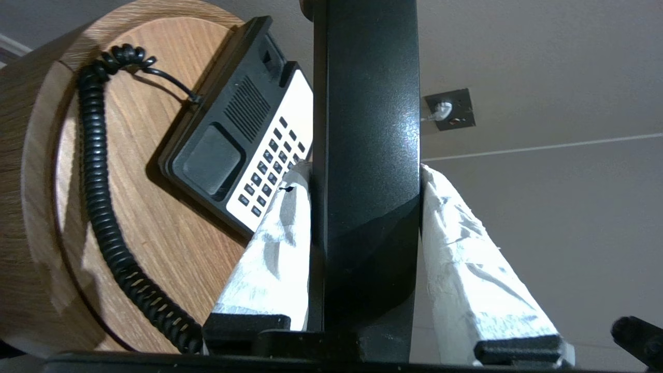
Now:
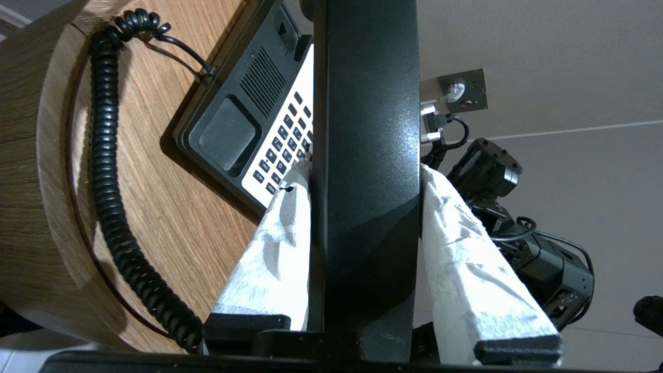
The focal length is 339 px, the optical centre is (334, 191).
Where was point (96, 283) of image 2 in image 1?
[78, 310]
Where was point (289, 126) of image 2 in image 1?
[274, 150]
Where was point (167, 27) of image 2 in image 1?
[152, 60]
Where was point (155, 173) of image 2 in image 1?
[140, 199]
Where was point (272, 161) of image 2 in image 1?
[257, 185]
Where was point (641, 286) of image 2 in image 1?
[630, 300]
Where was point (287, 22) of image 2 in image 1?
[272, 50]
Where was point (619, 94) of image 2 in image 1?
[601, 112]
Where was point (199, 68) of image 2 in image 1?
[185, 97]
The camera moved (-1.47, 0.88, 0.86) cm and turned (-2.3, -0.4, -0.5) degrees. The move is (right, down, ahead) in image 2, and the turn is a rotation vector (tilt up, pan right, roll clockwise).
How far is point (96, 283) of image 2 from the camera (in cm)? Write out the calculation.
Match in image 1: (78, 310)
Lens distortion: small
With the camera's turn undone = (78, 310) rotated by (2.3, 0.4, 0.5) degrees = (84, 292)
Parallax in x = 84 − 96 = -12 px
Pixels from centre = 84 − 334 = -250 px
Depth = (focal length × move right − pixels from centre × move ahead) / parallax = (339 × (-1.47) − (-250) × 0.86) / (-12) = (-498.33 − (-215)) / (-12) = -283.33 / (-12) = 23.6 cm
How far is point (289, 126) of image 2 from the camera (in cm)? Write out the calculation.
Match in image 1: (274, 150)
Lens distortion: small
With the camera's turn undone = (274, 150) rotated by (2.3, 0.4, 0.5) degrees = (277, 136)
Parallax in x = 277 − 289 = -12 px
Pixels from centre = 277 − 334 = -57 px
Depth = (focal length × move right − pixels from centre × move ahead) / parallax = (339 × (-1.47) − (-57) × 0.86) / (-12) = (-498.33 − (-49.02)) / (-12) = -449.31 / (-12) = 37.4 cm
